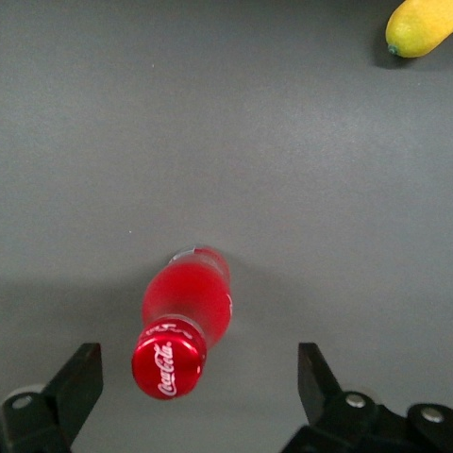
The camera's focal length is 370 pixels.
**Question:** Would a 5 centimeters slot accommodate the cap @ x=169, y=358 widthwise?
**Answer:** Yes

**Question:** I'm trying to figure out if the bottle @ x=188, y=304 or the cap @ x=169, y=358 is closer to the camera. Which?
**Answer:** The cap

